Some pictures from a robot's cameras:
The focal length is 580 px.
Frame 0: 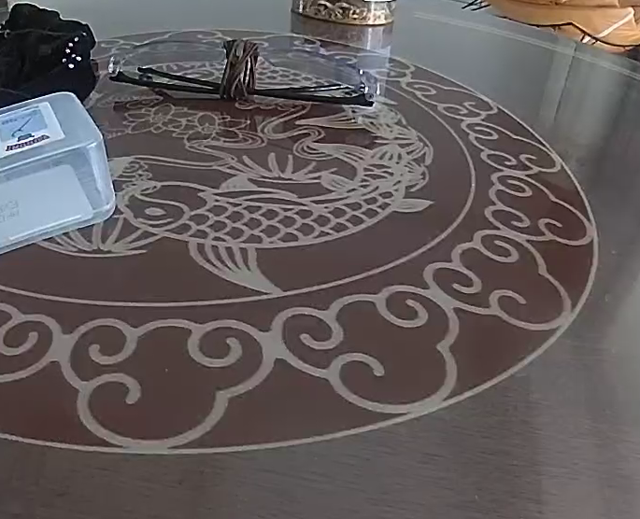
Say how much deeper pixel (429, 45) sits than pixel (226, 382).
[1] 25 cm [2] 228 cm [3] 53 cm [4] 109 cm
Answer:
[1] 25 cm
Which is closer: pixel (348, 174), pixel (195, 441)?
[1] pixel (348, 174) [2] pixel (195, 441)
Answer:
[2] pixel (195, 441)
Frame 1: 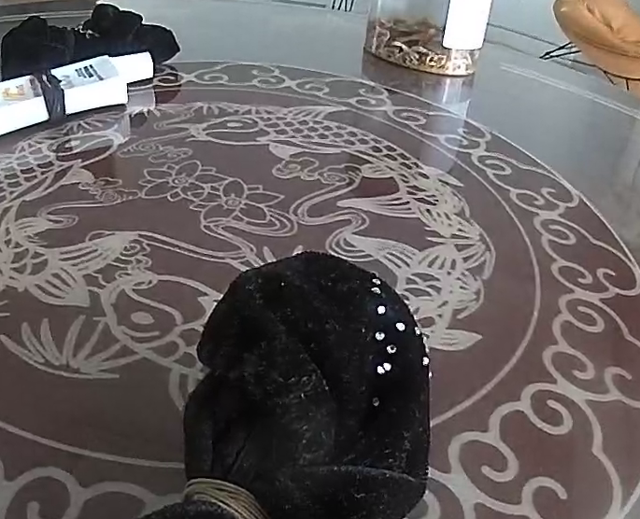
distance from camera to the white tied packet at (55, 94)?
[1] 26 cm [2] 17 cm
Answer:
[1] 26 cm
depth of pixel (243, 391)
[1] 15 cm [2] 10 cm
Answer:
[2] 10 cm
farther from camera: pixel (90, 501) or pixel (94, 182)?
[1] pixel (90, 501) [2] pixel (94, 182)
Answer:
[2] pixel (94, 182)
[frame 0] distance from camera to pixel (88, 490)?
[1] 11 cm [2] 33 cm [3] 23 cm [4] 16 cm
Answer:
[1] 11 cm
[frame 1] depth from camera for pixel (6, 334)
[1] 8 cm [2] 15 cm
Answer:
[2] 15 cm
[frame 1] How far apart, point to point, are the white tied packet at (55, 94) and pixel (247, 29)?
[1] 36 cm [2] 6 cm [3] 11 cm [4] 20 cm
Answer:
[4] 20 cm
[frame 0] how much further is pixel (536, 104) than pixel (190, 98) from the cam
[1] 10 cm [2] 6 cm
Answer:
[2] 6 cm
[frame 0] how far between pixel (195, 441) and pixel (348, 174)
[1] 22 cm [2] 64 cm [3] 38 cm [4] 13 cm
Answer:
[4] 13 cm
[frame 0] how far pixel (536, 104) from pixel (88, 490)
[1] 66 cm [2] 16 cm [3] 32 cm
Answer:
[3] 32 cm
